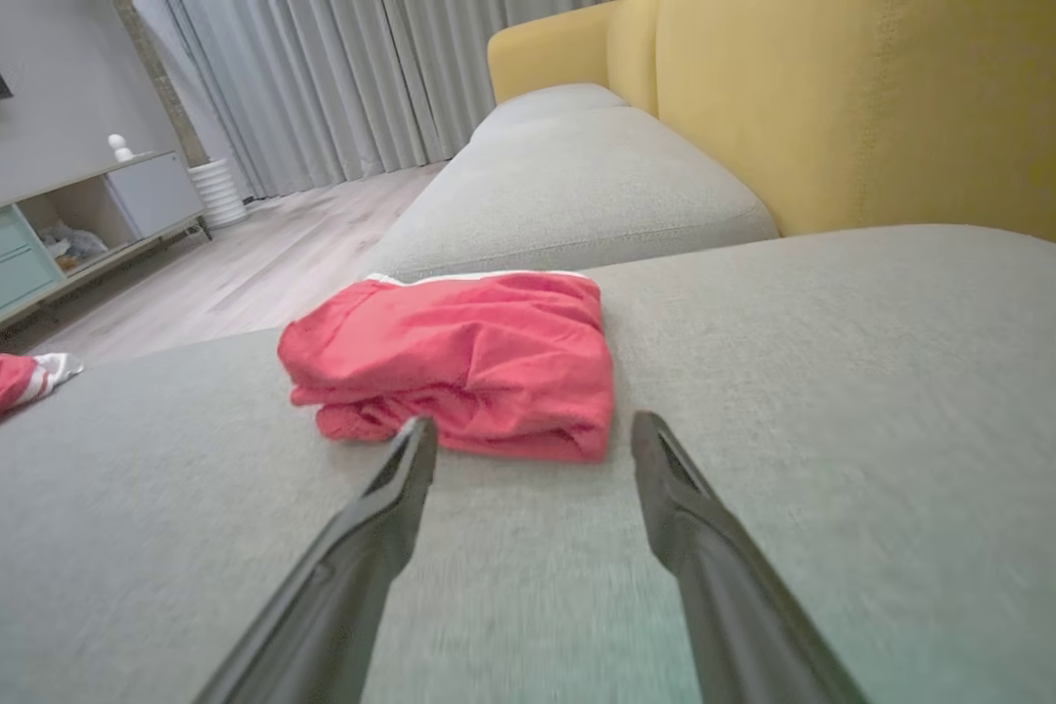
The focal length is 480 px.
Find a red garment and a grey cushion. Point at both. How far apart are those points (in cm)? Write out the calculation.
Red garment: at (476, 353), depth ≈ 20.0 cm
Grey cushion: at (894, 374), depth ≈ 21.9 cm
Difference across the image ≈ 19.0 cm
Depth difference = 21.9 - 20.0 = 1.9 cm
Straight-line distance = √(difference across the image² + depth difference²) = √(19.0² + 1.9²) = 19.1 cm
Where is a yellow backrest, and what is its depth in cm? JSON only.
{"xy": [894, 110], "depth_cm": 43.4}
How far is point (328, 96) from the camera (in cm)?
326.7
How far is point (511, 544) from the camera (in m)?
0.180
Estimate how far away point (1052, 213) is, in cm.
46.0
